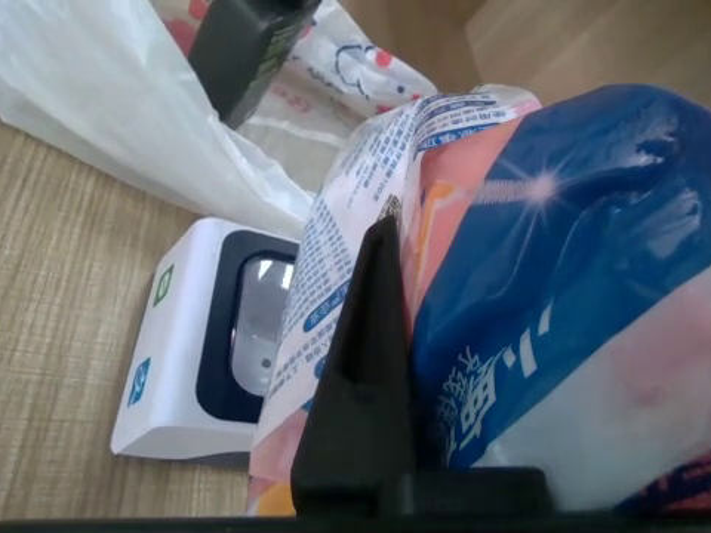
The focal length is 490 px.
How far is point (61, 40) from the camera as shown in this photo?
20.9 cm

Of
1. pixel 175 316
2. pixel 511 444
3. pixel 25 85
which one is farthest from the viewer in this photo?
pixel 25 85

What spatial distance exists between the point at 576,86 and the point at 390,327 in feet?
1.631

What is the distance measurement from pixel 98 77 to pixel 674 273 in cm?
23.7

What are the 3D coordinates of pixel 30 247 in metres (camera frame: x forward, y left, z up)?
(0.217, 0.142, 0.008)

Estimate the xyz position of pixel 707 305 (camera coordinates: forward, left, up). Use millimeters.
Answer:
(46, -35, -4)

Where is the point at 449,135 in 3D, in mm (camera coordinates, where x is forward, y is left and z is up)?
(89, -18, 25)

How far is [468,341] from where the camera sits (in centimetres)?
7.2

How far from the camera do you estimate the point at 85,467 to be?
191 mm

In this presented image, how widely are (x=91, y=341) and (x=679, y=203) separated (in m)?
0.224

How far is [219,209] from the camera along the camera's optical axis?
0.846ft

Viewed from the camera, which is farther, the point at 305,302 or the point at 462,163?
the point at 305,302

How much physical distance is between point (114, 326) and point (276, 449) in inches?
5.47

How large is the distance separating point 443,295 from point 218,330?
0.431ft

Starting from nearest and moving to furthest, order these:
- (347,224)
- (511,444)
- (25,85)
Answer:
1. (511,444)
2. (347,224)
3. (25,85)

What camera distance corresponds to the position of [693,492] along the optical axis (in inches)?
1.94

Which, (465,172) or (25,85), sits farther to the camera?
(25,85)

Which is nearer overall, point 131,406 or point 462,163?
point 462,163

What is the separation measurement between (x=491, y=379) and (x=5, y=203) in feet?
0.772

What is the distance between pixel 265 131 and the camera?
1.108 feet

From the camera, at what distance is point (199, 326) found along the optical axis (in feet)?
0.603

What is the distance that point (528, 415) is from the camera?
0.060 m

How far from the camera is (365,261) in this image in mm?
99
